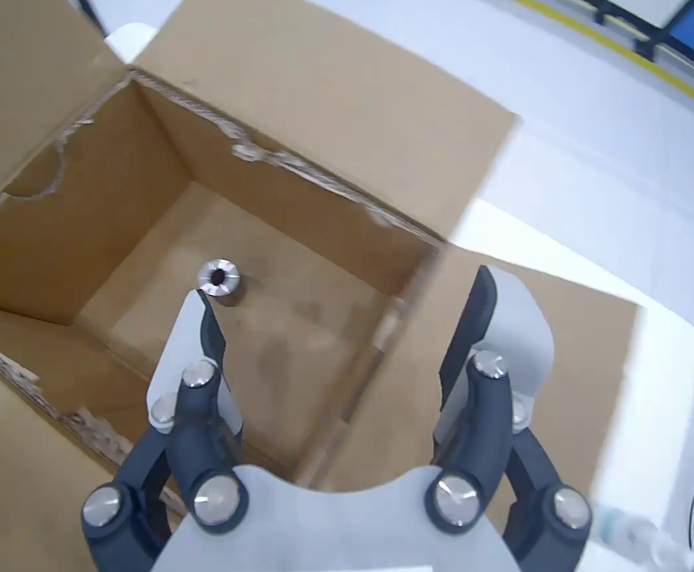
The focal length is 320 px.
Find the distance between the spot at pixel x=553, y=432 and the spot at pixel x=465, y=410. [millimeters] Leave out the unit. 125
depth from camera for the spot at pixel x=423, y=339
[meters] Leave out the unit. 0.198
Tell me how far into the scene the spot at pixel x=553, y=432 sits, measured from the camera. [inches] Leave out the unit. 6.4
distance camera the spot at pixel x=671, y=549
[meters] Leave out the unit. 0.235
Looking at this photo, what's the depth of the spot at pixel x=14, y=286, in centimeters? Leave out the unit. 26.2
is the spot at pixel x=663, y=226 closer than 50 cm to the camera no
